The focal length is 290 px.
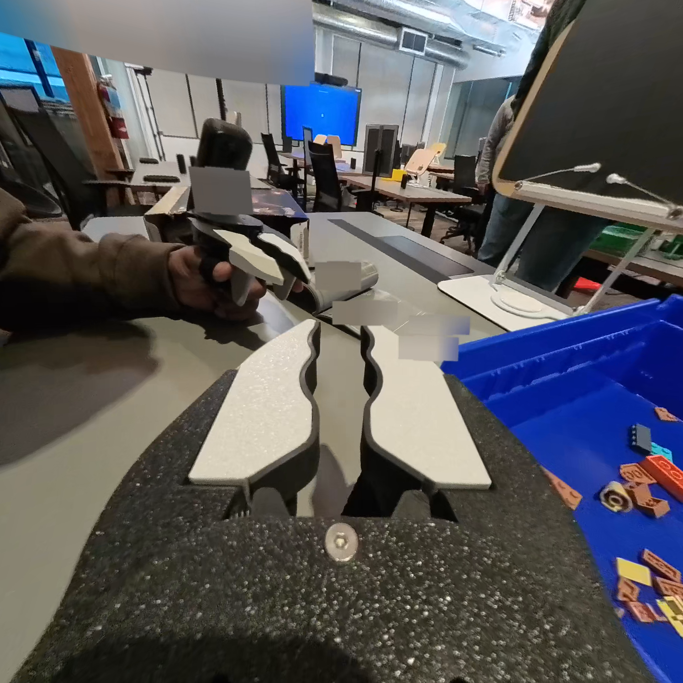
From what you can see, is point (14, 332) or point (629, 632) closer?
point (629, 632)

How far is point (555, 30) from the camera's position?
840 millimetres

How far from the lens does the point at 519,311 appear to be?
429 millimetres

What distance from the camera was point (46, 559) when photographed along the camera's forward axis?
0.509ft

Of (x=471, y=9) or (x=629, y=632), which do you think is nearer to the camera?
(x=629, y=632)

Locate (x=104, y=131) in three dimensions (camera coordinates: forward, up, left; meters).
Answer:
(2.170, 1.588, 1.798)

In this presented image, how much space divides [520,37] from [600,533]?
767.3 centimetres

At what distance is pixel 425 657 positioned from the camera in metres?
0.04

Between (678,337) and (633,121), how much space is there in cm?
27.8

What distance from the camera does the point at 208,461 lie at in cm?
6.6

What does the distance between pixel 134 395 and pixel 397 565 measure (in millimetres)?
280

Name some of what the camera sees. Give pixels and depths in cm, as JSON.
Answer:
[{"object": "loose bricks", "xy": [642, 489], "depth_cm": 20.4}]

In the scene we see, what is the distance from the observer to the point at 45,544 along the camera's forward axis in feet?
0.53

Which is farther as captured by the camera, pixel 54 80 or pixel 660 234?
pixel 54 80

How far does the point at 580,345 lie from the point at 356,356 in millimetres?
198

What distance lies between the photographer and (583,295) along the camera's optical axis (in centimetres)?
278.3

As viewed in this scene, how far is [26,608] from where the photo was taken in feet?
0.46

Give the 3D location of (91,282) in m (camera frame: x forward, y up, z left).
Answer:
(0.319, 0.065, 0.279)
